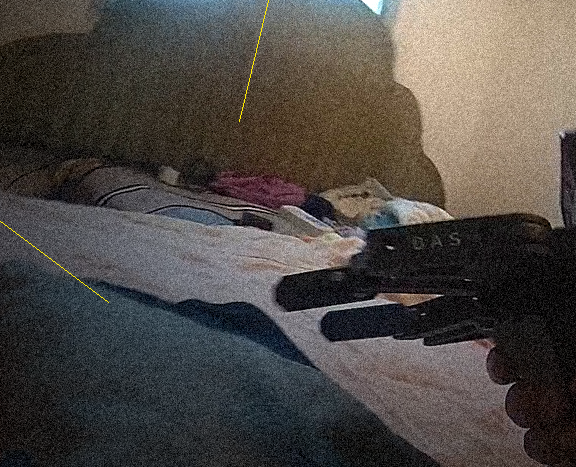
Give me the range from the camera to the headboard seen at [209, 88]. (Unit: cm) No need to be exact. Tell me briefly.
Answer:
159 cm from the camera.
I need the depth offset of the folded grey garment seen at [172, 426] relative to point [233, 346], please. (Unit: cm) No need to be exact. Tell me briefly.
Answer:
Approximately -9 cm.
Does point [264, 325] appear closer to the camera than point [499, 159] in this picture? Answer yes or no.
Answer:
yes
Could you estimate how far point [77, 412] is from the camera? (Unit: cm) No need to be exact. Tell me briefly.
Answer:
Close to 20 cm.
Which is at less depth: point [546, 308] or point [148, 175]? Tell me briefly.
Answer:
Closer: point [546, 308]
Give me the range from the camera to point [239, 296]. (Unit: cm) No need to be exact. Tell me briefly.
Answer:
Around 55 cm.
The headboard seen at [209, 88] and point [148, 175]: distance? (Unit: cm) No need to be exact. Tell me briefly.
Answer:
Around 39 cm, point to point.
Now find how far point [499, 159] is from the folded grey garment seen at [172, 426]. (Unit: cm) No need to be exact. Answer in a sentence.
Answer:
It's about 245 cm.
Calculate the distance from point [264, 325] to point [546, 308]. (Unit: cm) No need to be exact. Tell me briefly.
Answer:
About 20 cm apart.
